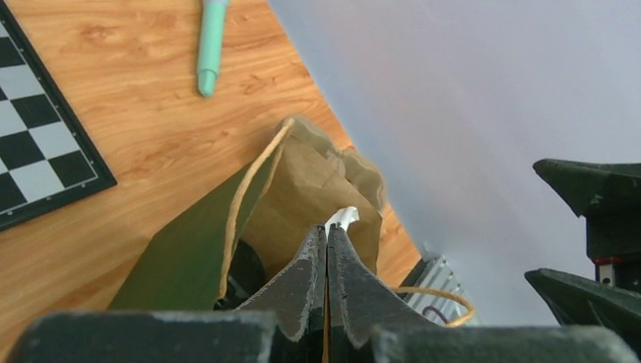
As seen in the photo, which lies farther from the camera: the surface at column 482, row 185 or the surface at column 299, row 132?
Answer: the surface at column 482, row 185
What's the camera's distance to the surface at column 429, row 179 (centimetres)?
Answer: approx. 84 centimetres
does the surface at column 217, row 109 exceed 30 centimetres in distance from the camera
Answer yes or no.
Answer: yes
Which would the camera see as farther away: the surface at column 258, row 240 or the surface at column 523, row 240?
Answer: the surface at column 523, row 240
